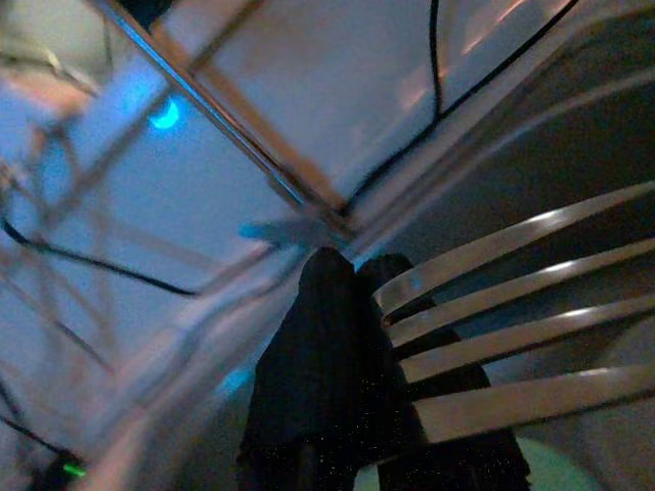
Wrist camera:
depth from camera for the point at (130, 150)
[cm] 36.0
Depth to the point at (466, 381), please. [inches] 2.5
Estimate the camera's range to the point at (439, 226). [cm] 32.7
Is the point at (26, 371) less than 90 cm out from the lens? yes
